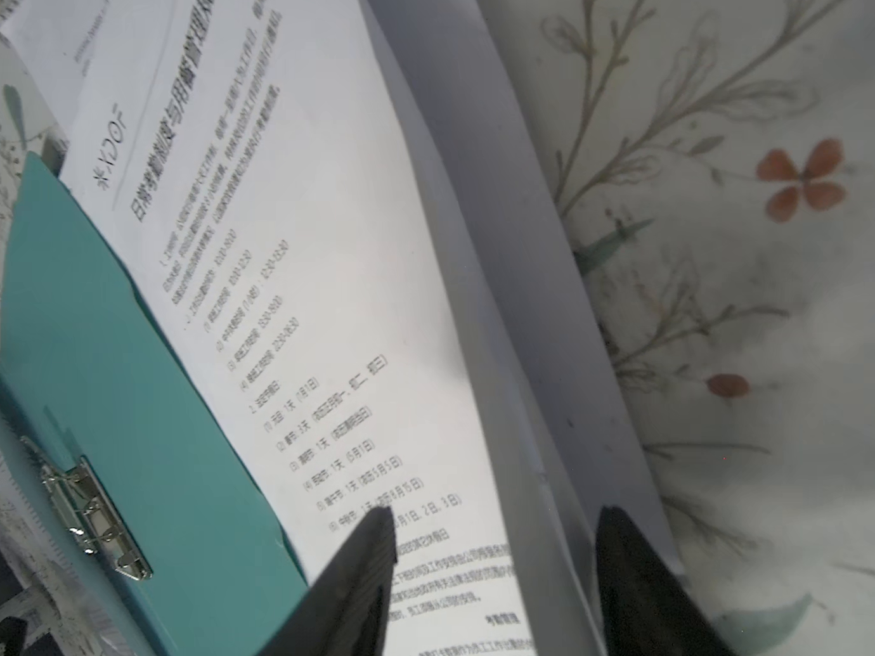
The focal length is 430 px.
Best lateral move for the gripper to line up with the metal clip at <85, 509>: left.
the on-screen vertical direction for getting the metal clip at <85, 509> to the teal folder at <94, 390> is up
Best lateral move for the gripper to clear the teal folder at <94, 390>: right.
